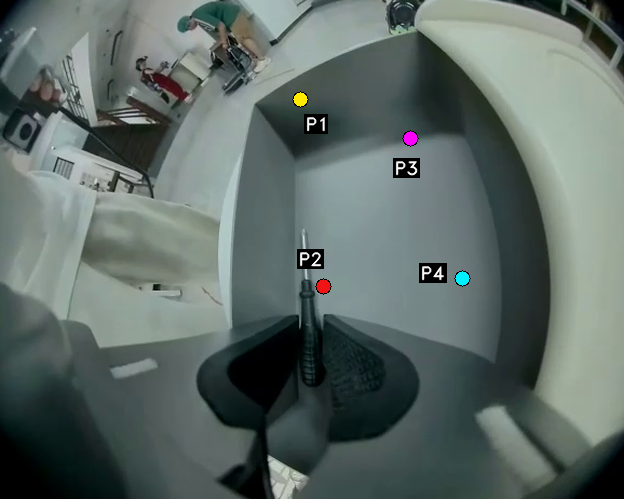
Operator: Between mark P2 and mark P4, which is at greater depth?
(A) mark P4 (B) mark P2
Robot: (B) mark P2
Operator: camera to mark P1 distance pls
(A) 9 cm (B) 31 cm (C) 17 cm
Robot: (A) 9 cm
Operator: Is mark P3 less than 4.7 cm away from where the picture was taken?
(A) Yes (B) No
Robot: (B) No
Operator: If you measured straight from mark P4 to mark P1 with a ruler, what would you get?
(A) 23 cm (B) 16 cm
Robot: (B) 16 cm
